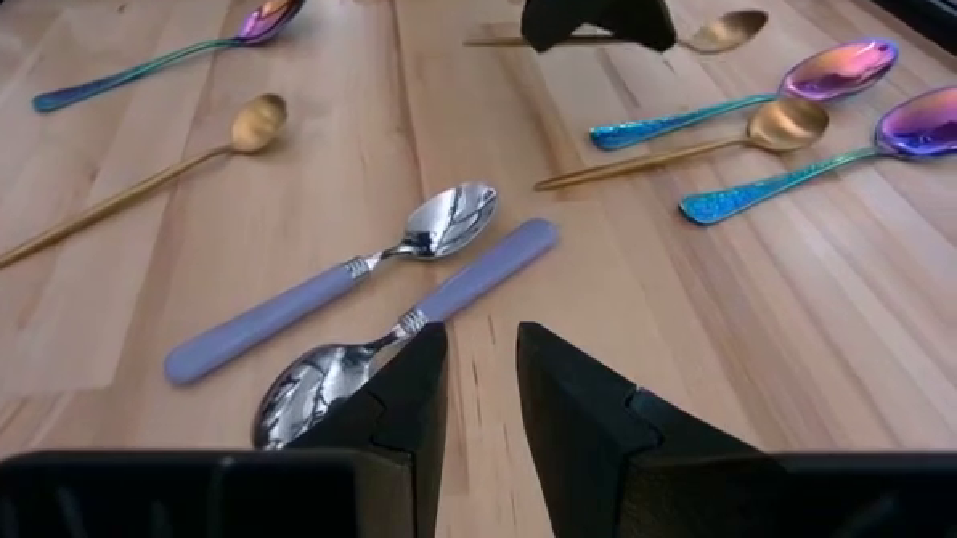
> Camera view: the teal handle located at x=708, y=207 left or right of the gripper?
Right, judging by the image.
> How far must I push the gripper forward so the fingertips line up with the silver spoon located at x=448, y=222?
14.2 cm more.
> Could you tell me how far to the left or right the gold spoon located at x=259, y=121 is from the fingers?
From here, 11.7 cm to the left.
> how far do I still have to push forward to be even with the lavender handle located at x=530, y=240
The lavender handle located at x=530, y=240: 14.6 cm.
